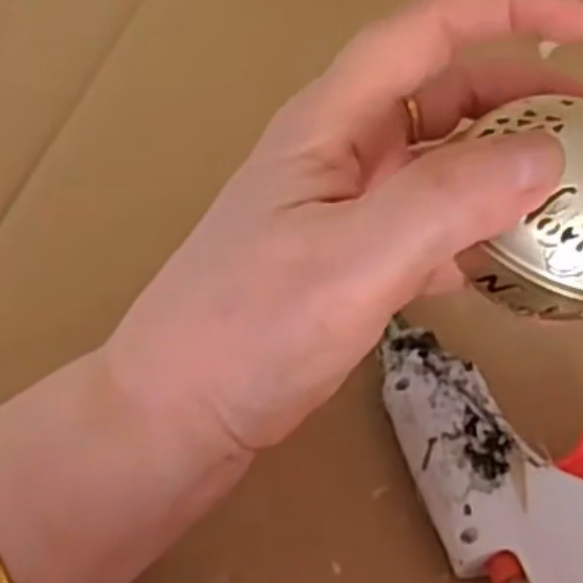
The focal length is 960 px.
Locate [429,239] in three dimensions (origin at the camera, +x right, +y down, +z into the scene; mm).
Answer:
(28, -11, 198)

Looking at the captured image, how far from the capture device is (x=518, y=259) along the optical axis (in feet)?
0.715

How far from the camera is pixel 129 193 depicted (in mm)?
349

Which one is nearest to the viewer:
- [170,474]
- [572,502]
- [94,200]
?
[170,474]

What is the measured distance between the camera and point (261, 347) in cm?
20.5

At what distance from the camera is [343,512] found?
28.8cm

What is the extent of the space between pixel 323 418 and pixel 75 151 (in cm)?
13.7

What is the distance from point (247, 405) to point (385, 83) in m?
0.079

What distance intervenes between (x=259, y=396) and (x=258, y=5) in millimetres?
224

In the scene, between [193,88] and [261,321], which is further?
[193,88]

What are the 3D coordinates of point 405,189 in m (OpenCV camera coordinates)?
(0.023, -0.021, 0.197)

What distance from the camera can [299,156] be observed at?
0.706 ft

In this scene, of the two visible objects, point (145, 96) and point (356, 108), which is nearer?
point (356, 108)

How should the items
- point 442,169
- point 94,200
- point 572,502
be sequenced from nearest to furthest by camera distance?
point 442,169 → point 572,502 → point 94,200

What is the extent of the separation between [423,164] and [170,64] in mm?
200

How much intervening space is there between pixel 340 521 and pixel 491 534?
0.148 ft

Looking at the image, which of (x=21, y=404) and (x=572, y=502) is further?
(x=572, y=502)

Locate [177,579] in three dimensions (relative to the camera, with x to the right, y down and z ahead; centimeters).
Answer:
(-3.2, 8.0, 27.7)

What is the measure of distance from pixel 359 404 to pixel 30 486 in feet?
0.380

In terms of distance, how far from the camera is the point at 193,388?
214mm

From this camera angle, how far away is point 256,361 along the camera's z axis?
0.681 feet

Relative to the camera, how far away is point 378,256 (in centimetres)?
19.7

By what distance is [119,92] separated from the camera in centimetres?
36.5
